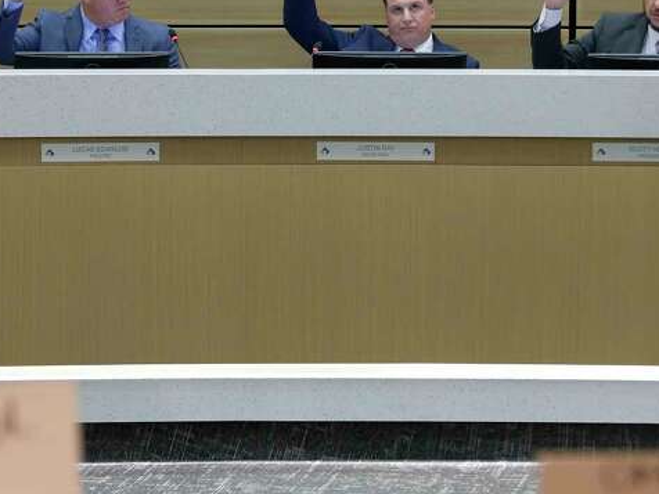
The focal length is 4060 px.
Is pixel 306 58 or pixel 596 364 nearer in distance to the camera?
pixel 596 364

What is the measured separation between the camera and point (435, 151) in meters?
14.3

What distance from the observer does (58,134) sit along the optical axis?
554 inches

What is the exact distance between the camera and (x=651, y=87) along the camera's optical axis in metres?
14.0

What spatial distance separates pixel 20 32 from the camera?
15762mm

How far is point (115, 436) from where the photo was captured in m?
14.0

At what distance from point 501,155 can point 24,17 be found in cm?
522

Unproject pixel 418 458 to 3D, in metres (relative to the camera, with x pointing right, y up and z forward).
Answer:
(0.31, -0.74, 14.23)

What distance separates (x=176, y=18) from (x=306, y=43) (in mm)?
3018

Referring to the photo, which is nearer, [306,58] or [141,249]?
[141,249]

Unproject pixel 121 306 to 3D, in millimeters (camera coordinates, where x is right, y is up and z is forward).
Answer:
(-737, -211, 14357)

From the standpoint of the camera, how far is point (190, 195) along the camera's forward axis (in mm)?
14307

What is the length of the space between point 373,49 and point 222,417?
2394mm

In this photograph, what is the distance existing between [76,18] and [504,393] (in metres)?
2.64

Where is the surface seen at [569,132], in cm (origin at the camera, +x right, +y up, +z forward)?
(83, 40, 1412)

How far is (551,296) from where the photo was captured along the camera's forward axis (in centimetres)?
1434

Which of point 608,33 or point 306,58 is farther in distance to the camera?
point 306,58

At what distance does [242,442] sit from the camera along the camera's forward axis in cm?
1417

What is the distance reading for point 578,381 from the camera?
14.0m

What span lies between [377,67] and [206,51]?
5047 mm

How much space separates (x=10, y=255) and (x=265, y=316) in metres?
0.93
